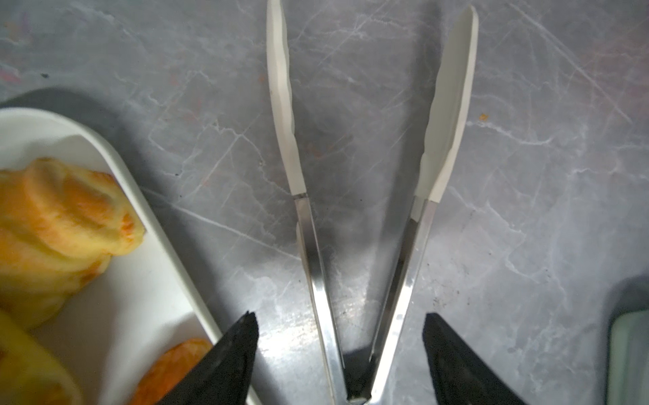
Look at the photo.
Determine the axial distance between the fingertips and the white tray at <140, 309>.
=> 1.9 cm
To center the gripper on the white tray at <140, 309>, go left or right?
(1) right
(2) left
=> (2)
